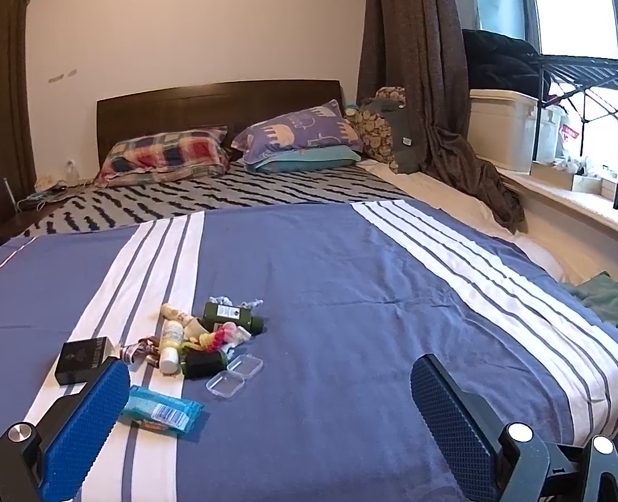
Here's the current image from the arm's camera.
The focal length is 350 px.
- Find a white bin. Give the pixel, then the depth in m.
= [503, 128], 1.163 m
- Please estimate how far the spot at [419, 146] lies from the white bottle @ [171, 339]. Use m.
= 1.480
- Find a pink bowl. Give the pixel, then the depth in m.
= Not visible
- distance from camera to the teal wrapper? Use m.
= 0.290
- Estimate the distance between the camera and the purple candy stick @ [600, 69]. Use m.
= Not found
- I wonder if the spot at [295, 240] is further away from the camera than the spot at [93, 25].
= No
